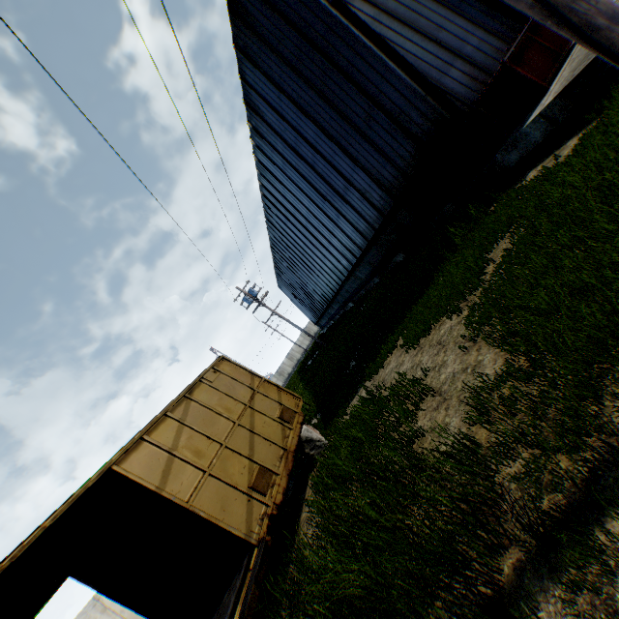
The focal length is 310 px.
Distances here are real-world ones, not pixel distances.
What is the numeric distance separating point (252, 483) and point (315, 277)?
25.2 metres

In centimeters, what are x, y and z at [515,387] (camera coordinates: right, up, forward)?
(219, -83, 328)

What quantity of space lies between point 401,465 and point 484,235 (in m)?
5.36

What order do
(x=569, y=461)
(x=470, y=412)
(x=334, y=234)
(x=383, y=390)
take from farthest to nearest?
(x=334, y=234)
(x=383, y=390)
(x=470, y=412)
(x=569, y=461)

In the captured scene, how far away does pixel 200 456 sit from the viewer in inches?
267

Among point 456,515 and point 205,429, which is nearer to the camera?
point 456,515

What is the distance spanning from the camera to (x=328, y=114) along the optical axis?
11.8 meters

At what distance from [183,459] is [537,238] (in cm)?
764

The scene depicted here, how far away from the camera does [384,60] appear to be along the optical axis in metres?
8.34

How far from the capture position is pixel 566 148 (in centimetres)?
600

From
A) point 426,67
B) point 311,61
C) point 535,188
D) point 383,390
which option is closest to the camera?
point 535,188

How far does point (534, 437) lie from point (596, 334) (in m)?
1.06

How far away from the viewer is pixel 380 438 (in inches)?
213

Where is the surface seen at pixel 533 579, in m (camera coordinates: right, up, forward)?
(1.56, -1.88, 2.15)

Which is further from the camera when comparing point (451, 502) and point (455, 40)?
point (455, 40)

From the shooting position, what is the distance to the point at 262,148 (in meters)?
18.5

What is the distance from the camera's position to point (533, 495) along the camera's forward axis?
2508mm

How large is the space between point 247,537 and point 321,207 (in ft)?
53.4

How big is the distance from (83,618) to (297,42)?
22102mm

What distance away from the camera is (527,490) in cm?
258

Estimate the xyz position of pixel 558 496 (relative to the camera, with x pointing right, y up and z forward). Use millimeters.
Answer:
(1864, -1401, 2316)

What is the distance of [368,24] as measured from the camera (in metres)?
8.95

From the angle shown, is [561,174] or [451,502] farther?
[561,174]
